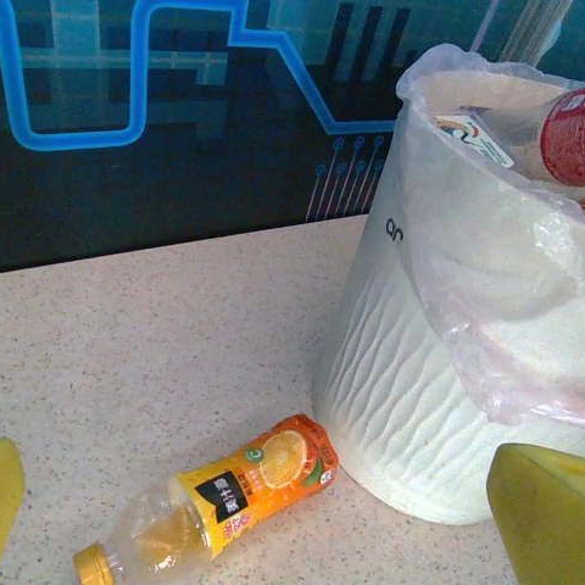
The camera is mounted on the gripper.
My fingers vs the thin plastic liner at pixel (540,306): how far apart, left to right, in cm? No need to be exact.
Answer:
13 centimetres right
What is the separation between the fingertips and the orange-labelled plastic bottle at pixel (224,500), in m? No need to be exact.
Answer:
roughly 0.26 metres
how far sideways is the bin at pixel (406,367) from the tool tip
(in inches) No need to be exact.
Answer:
4 inches right
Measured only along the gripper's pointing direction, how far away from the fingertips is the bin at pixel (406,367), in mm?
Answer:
roughly 178 millimetres
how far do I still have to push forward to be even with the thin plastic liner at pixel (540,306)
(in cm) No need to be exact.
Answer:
roughly 12 centimetres
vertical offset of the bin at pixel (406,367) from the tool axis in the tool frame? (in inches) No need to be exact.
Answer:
4 inches down
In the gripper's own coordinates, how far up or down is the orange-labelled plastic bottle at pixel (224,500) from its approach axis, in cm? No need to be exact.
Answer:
21 centimetres down
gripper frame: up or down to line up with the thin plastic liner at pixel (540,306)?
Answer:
down
